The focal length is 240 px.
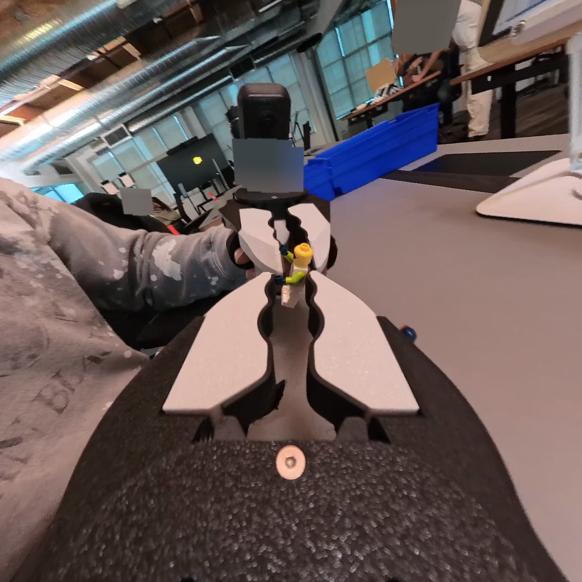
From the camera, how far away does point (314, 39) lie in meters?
3.694

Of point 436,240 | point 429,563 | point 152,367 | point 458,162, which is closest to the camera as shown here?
point 429,563

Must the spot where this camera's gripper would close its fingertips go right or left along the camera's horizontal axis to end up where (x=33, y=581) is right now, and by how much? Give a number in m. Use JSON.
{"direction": "left", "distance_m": 0.041}

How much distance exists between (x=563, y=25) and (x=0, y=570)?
61.5cm

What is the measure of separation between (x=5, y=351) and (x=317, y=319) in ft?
0.933

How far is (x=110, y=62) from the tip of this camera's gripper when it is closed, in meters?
6.315

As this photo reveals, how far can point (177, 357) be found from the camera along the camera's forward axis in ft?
0.255

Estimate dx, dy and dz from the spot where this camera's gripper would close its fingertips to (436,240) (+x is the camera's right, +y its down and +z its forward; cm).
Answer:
(18.8, -5.6, 17.2)

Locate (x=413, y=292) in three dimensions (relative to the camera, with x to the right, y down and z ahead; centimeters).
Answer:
(12.9, 0.1, 25.7)

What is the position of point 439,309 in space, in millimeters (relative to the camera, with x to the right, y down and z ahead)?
(137, 17, 225)

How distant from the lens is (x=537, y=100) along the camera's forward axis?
3.143m

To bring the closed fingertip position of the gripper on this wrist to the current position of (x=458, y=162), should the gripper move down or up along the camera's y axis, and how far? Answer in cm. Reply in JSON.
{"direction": "up", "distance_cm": 26.1}

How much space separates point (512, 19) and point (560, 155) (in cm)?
20.9

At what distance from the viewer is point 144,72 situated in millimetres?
4215

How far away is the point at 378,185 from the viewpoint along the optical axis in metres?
0.606

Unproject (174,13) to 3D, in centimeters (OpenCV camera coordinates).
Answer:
(-181.0, -431.5, 379.2)

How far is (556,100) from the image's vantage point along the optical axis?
9.310 ft

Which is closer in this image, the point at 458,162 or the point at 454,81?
the point at 458,162

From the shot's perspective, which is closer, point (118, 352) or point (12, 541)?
point (12, 541)

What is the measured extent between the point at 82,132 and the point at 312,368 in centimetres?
683.6

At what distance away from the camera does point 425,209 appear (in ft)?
1.307

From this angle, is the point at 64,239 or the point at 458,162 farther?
the point at 458,162

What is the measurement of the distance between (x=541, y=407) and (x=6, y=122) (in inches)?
268.02

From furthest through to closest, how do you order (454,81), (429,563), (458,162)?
(454,81) → (458,162) → (429,563)

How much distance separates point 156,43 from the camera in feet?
13.671

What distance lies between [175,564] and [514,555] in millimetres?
53

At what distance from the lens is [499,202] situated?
317 mm
